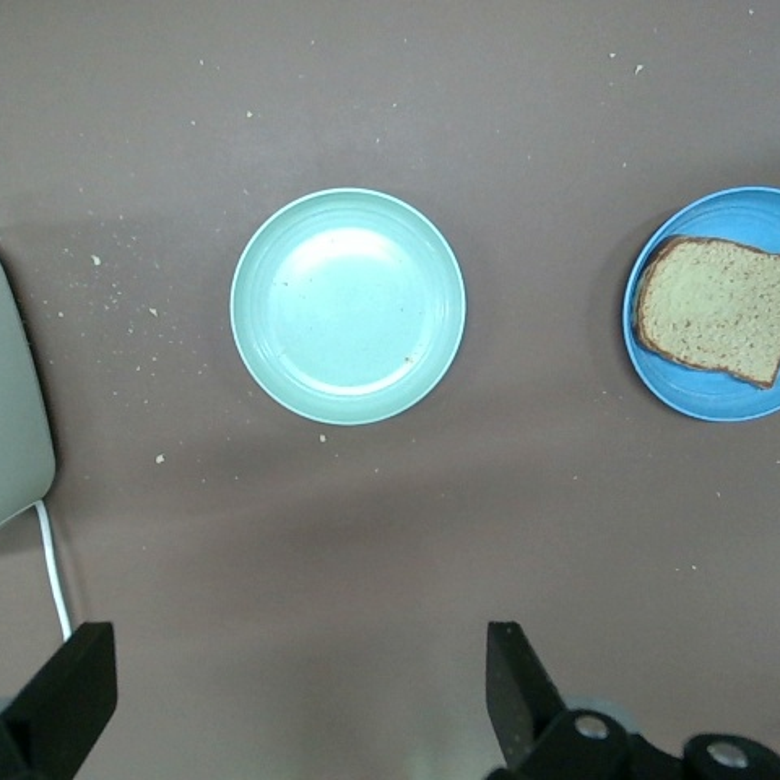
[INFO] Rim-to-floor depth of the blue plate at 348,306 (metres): 0.014 metres
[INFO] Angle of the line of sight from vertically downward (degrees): 11°
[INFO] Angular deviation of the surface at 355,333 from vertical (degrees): 90°
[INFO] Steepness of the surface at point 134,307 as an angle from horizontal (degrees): 0°
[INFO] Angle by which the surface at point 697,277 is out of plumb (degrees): 88°
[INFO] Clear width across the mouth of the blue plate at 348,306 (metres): 0.185 metres
